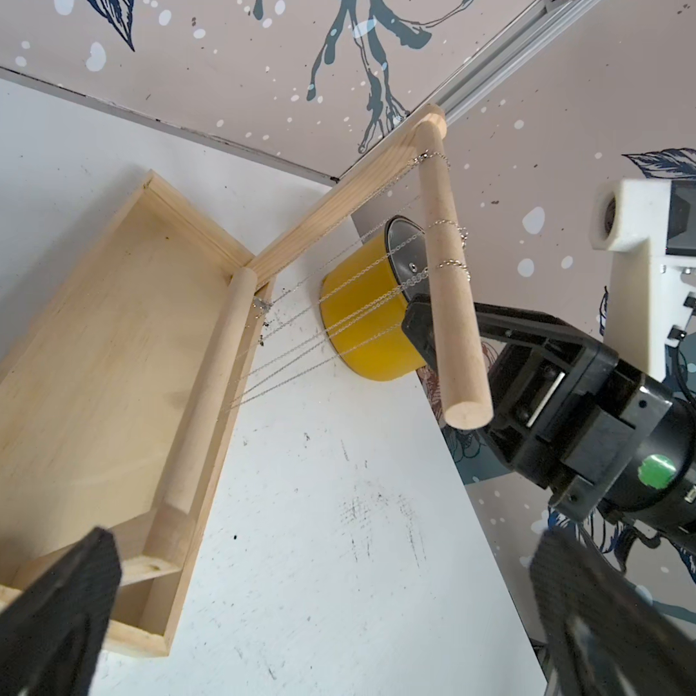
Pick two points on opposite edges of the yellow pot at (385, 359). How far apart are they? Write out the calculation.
Actual size ≈ 16.2 cm
Edges: (374, 237), (374, 379)
Apparent size = 379 - 237 = 142 px
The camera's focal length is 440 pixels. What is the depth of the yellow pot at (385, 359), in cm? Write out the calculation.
Depth = focal length × actual size / apparent size = 440 × 16.2 / 142 = 50.2 cm
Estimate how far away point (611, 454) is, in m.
0.176
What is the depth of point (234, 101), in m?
0.544
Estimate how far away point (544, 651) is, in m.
0.606
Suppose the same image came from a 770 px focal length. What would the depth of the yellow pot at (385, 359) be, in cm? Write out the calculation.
Depth = focal length × actual size / apparent size = 770 × 16.2 / 142 = 87.8 cm
